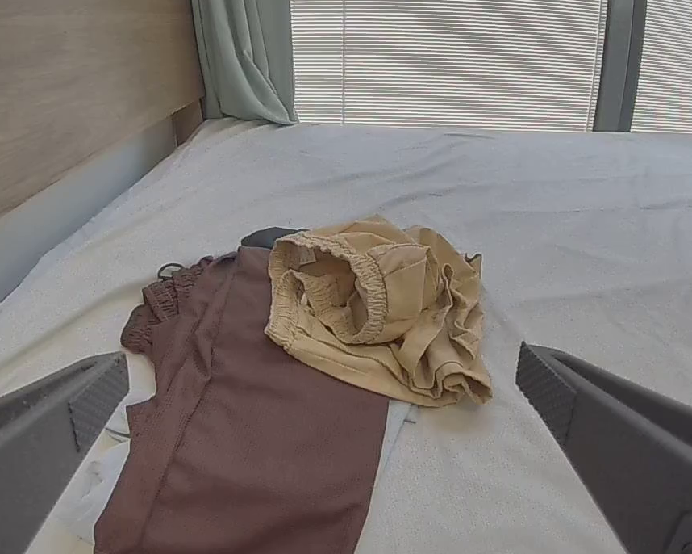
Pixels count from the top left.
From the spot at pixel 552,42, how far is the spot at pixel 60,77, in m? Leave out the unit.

1.62

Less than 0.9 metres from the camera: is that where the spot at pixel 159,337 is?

yes

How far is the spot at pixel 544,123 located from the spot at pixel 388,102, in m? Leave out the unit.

0.66

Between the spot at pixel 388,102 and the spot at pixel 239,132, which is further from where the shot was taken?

spot at pixel 388,102

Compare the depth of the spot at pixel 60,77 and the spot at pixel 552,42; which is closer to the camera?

spot at pixel 60,77

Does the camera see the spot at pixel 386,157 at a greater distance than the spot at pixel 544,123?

no

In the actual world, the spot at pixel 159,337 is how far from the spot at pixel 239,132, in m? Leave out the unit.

0.92

